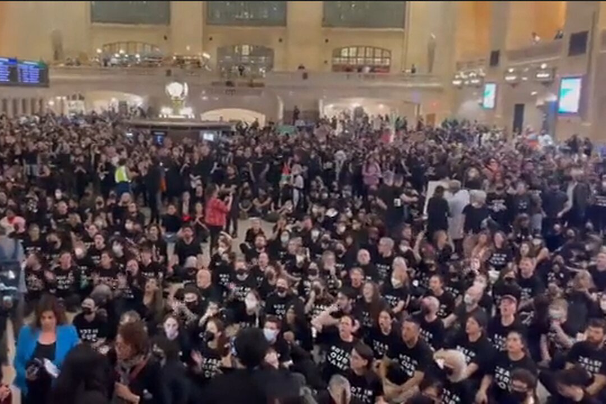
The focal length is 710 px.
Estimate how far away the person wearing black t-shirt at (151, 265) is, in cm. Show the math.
Edge pixels: (147, 248), (147, 278)
Actual size ≈ 30.7 cm
Size in the image = 278 - 248 = 30 px
Distance = focal length · actual size / size in the image = 710 · 30.7 / 30 = 726.6 cm
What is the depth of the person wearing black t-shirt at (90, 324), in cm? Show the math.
Edge pixels: (90, 297), (90, 344)
Actual size ≈ 36.0 cm
Size in the image = 344 - 297 = 47 px
Distance = focal length · actual size / size in the image = 710 · 36.0 / 47 = 543.8 cm
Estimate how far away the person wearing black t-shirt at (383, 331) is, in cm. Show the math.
Edge pixels: (391, 310), (365, 343)
Actual size ≈ 31.9 cm
Size in the image = √((391 - 365)² + (343 - 310)²) = 42 px
Distance = focal length · actual size / size in the image = 710 · 31.9 / 42 = 539.3 cm
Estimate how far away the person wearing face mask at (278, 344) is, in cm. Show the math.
Edge pixels: (270, 314), (286, 367)
Actual size ≈ 41.1 cm
Size in the image = √((286 - 270)² + (367 - 314)²) = 55 px
Distance = focal length · actual size / size in the image = 710 · 41.1 / 55 = 530.6 cm
